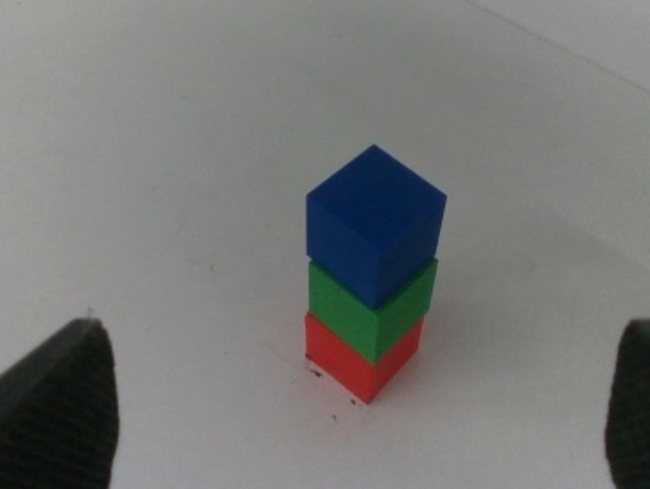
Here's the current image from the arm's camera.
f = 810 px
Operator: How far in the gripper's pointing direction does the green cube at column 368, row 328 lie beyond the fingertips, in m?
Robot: 0.264 m in the pointing direction.
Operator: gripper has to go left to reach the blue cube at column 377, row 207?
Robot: no
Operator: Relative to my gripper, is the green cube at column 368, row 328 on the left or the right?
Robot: That's right.
